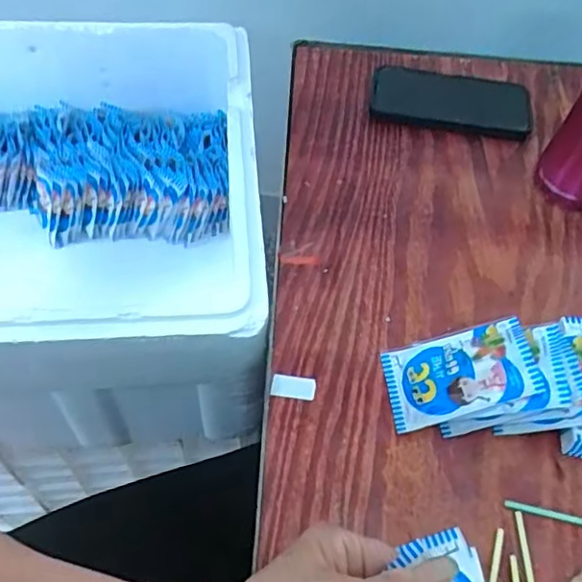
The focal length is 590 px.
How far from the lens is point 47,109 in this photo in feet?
2.411

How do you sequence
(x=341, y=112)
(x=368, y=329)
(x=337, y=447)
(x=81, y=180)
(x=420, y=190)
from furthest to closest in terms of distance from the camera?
(x=81, y=180) → (x=341, y=112) → (x=420, y=190) → (x=368, y=329) → (x=337, y=447)

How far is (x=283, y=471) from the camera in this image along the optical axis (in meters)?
0.408

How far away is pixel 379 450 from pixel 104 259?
48.1cm

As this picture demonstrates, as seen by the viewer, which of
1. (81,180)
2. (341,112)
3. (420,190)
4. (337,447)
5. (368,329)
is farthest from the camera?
(81,180)

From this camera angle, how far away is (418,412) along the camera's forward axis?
1.397ft

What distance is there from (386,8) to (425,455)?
0.736 metres

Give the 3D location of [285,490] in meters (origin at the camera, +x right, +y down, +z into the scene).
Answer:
(-0.004, 0.135, 0.399)

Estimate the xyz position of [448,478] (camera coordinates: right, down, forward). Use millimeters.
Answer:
(109, 130, 410)

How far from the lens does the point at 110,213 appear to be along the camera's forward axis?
731 mm

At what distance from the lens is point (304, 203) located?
21.85 inches

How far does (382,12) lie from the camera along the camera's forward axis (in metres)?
0.910

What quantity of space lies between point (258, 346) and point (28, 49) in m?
0.469

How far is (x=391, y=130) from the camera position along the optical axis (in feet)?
2.012

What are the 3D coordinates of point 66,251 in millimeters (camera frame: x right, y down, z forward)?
(-283, -50, 746)

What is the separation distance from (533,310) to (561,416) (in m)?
0.106

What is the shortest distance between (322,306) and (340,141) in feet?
0.666

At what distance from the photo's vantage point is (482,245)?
530mm

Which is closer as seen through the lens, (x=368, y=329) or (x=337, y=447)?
(x=337, y=447)

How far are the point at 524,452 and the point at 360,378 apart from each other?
0.127 m

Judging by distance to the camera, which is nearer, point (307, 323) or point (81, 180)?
point (307, 323)

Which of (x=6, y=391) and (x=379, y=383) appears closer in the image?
(x=379, y=383)

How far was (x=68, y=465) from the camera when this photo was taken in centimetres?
72.9
